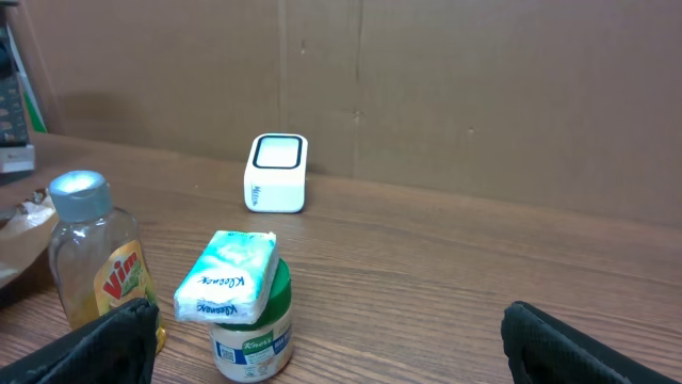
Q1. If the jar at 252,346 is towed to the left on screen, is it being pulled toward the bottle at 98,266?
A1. yes

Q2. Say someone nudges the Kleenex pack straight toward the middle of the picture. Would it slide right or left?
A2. right

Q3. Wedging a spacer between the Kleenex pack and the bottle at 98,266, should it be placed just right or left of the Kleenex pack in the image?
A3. left

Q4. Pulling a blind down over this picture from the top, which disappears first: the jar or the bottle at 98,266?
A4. the bottle

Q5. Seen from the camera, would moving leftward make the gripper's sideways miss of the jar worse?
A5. no

